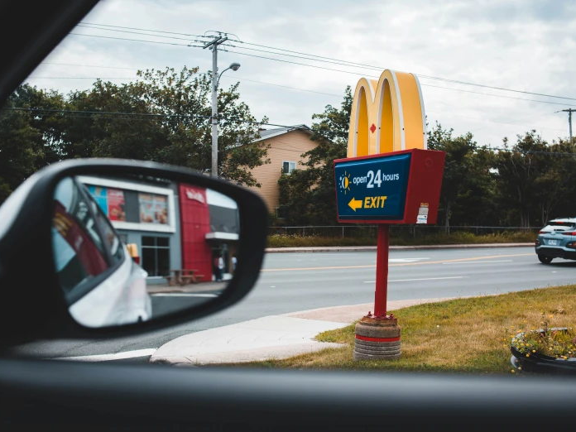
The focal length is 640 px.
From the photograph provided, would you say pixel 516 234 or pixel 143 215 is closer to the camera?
pixel 143 215

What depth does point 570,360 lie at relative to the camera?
4390mm

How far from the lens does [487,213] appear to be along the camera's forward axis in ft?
131

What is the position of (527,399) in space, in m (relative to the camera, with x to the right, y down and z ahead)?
(0.43, 0.33, 1.15)

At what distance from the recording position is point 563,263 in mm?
20821

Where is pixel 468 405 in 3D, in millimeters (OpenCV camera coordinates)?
(318, 336, 1142)

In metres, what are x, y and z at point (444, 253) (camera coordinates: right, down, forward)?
(6.59, 1.59, 27.28)

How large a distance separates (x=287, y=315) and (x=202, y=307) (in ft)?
28.4

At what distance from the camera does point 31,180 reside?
112cm

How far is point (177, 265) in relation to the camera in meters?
1.17

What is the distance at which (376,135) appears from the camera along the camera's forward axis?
21.6 feet

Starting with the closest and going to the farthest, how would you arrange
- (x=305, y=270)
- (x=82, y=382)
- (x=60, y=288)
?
1. (x=60, y=288)
2. (x=82, y=382)
3. (x=305, y=270)

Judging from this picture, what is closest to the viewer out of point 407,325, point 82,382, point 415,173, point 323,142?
point 82,382

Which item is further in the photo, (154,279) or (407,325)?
(407,325)

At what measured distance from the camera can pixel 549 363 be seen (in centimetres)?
465

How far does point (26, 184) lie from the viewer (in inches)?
44.0

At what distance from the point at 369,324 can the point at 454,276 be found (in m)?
10.8

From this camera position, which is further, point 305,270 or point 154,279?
point 305,270

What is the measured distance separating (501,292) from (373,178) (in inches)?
302

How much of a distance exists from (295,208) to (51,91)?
101 ft

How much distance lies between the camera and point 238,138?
2676 centimetres

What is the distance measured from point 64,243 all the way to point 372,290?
1265 centimetres

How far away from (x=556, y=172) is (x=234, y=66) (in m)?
30.6
